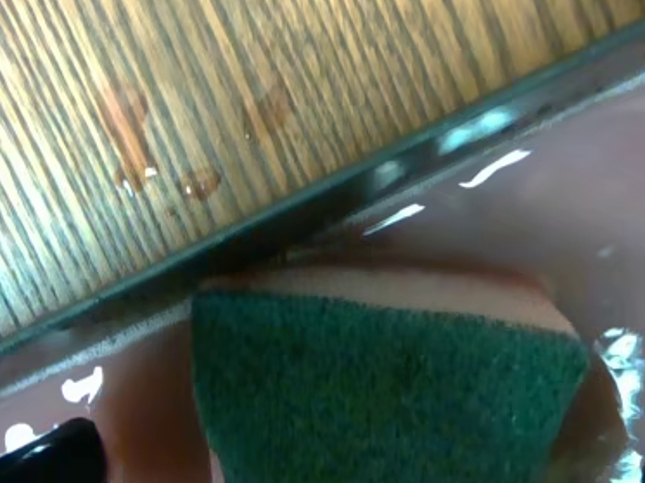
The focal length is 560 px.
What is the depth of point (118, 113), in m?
0.10
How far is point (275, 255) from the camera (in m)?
0.10
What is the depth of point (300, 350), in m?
0.08
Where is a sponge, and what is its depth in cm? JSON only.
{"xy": [383, 409], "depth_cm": 7.7}
